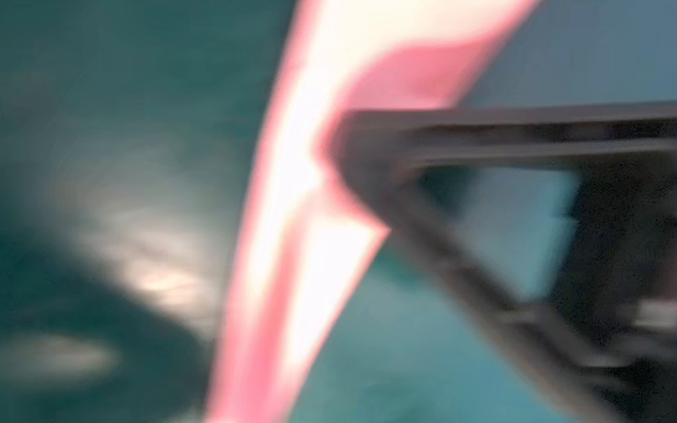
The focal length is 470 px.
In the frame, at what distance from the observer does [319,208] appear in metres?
0.107

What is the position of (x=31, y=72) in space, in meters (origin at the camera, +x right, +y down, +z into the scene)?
(-0.043, -0.018, 0.067)

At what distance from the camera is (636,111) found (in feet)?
0.296

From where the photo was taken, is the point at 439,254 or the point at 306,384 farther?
the point at 306,384

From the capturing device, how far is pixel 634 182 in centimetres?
9.3

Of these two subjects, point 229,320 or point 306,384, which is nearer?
point 229,320

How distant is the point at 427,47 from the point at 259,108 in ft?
0.141

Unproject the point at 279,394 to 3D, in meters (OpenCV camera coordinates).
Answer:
(-0.015, 0.045, 0.121)

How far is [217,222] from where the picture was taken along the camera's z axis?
0.308 feet

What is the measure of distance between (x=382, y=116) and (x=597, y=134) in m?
0.042

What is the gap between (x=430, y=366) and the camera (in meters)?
0.172

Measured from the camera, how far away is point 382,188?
0.315 ft

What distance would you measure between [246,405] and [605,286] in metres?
0.085

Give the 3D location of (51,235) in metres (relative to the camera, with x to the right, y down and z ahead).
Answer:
(-0.046, 0.004, 0.075)

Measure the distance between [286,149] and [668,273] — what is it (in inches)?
3.02

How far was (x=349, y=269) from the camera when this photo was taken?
120 millimetres

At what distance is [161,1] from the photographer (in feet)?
0.246

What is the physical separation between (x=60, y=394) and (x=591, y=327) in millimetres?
102

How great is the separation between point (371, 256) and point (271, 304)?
3.3 cm

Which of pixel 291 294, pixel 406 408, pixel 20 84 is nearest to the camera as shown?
pixel 20 84

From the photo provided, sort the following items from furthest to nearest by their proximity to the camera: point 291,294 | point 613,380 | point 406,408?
point 406,408
point 291,294
point 613,380

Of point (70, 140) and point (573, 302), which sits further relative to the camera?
point (573, 302)

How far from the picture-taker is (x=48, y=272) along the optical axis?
7.7 centimetres
